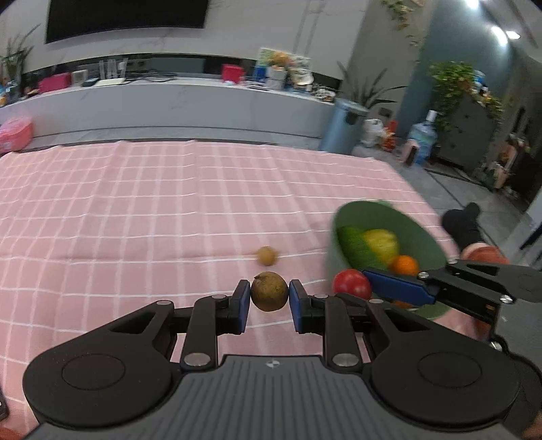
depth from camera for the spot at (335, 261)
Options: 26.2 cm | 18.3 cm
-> 26.2 cm
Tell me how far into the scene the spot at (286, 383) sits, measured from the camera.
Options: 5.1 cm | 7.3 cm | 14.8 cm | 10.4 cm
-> 5.1 cm
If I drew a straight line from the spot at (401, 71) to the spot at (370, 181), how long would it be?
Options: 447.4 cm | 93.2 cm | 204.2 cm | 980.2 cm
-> 204.2 cm
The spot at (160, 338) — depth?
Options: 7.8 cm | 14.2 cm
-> 7.8 cm
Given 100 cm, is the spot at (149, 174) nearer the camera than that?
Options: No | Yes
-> Yes
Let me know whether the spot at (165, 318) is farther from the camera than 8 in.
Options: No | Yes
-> No
